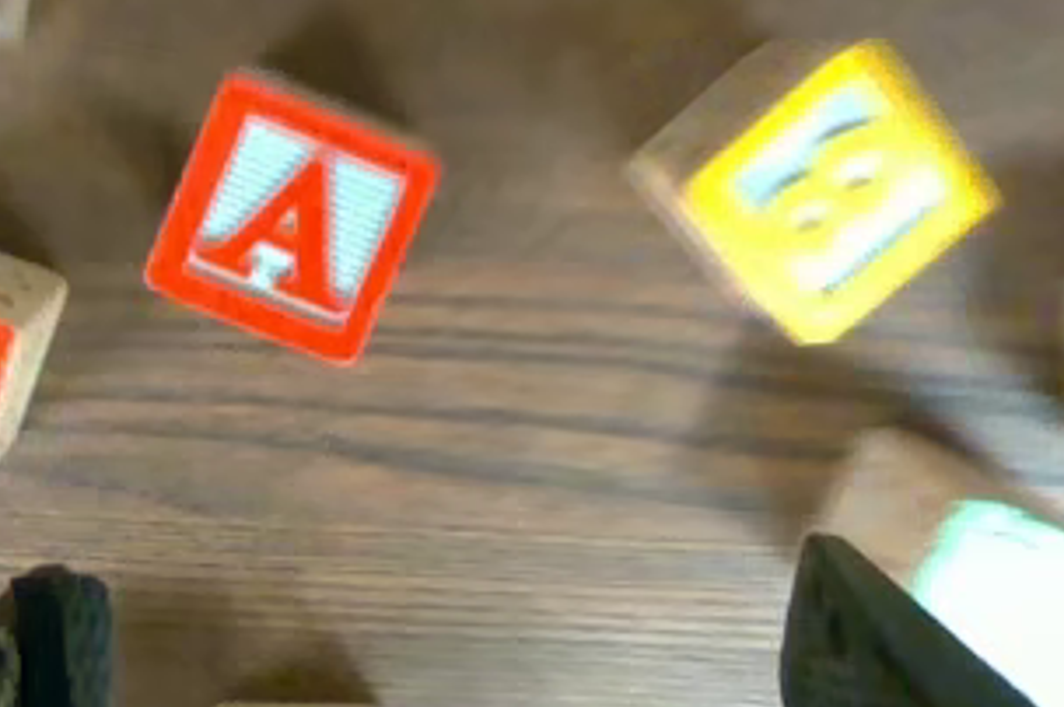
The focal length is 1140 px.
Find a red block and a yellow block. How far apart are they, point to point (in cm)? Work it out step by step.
Red block: at (302, 197), depth ≈ 14.8 cm
Yellow block: at (838, 197), depth ≈ 15.1 cm
Difference in the image plane ≈ 7.1 cm
Depth difference = 15.1 - 14.8 = 0.3 cm
Distance = sqrt(difference in the image plane^2 + depth difference^2) = sqrt(7.1^2 + 0.3^2) = 7.1 cm
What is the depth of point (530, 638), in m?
0.19
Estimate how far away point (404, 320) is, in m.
0.18
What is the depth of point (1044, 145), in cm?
18.3
